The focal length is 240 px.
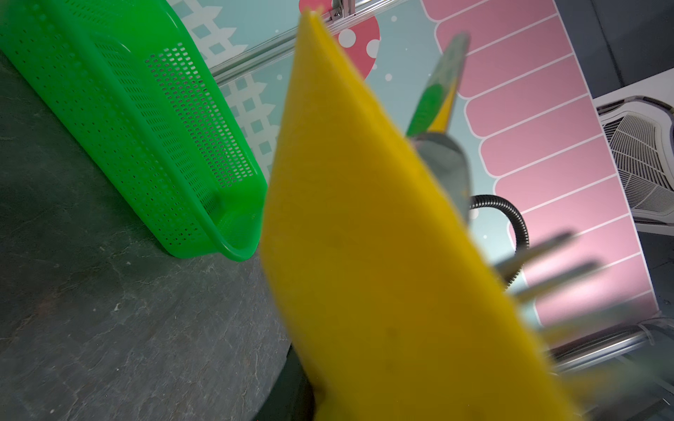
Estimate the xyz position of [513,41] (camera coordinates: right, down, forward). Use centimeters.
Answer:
(45.4, -39.8, 61.5)

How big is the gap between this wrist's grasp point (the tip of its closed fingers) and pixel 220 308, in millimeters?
368

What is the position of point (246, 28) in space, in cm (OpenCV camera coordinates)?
(-22.3, -38.6, 55.4)

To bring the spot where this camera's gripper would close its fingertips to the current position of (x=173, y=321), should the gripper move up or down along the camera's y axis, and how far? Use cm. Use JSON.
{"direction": "down", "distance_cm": 8.8}

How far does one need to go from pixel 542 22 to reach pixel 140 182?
0.930m

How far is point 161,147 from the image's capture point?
0.801 ft

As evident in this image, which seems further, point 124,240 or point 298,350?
point 124,240

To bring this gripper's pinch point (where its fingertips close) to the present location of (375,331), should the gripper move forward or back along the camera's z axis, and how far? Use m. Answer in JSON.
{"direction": "back", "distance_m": 0.032}

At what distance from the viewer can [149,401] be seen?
23.9 centimetres

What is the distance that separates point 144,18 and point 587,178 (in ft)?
3.287

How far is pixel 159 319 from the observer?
0.279 meters

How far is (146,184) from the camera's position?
0.270 meters

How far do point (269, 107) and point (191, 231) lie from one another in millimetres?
452

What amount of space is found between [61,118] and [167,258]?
0.180 m

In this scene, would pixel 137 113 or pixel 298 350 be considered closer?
pixel 298 350

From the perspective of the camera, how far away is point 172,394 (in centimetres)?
26.3

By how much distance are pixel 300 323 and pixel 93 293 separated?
27.9cm

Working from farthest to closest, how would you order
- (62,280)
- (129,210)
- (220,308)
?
1. (220,308)
2. (129,210)
3. (62,280)

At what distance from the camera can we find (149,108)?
15.08 inches

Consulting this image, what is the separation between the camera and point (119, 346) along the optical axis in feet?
0.761

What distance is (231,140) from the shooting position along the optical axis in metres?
0.482

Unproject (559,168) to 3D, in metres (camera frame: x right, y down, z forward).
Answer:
(0.574, -0.085, 0.615)

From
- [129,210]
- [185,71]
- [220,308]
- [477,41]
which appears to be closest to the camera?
[129,210]

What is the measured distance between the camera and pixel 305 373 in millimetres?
66

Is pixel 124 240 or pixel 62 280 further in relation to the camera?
pixel 124 240

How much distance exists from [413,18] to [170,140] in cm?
64.8

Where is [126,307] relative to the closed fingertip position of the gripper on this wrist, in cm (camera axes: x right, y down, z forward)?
(-22.8, 5.2, 15.6)
